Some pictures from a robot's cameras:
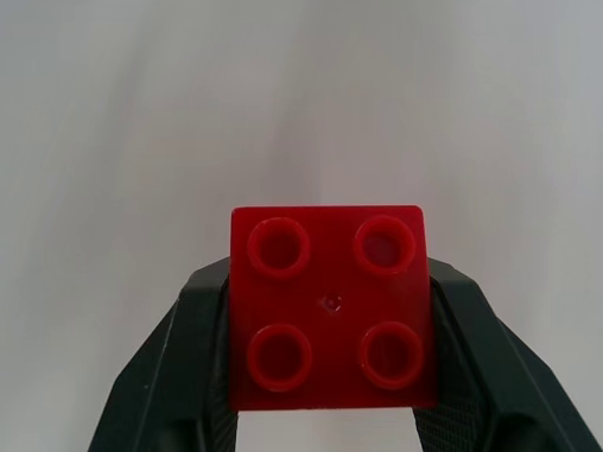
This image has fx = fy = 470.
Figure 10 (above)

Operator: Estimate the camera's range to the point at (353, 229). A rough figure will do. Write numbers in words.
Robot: Seven centimetres.
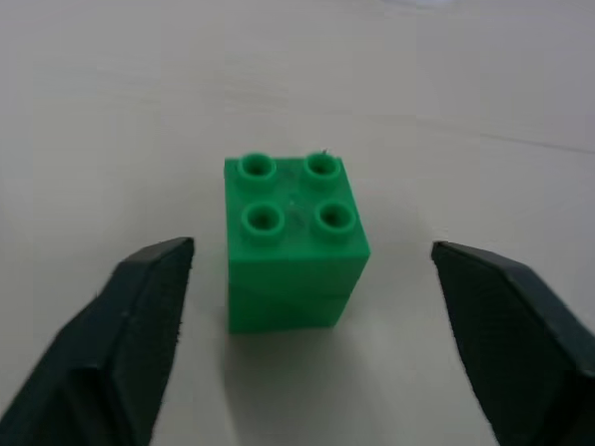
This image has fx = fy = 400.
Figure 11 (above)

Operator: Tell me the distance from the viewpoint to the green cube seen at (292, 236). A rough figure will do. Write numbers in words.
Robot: Nine centimetres.
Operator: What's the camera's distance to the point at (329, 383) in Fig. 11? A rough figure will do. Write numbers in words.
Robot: Eleven centimetres.
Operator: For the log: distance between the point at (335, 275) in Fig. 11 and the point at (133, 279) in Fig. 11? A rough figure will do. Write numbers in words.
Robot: Five centimetres.
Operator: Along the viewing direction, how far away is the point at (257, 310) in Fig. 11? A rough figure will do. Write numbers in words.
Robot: Eleven centimetres.
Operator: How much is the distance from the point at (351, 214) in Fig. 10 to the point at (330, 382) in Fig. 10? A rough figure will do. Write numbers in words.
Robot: Three centimetres.
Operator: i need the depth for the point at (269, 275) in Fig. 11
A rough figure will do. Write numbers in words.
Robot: Nine centimetres.
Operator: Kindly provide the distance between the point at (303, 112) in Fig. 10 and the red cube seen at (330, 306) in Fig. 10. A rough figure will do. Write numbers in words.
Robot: Nine centimetres.
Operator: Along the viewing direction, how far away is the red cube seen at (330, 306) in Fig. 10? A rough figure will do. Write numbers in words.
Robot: Seven centimetres.
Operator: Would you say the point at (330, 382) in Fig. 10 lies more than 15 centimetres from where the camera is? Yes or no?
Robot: No.
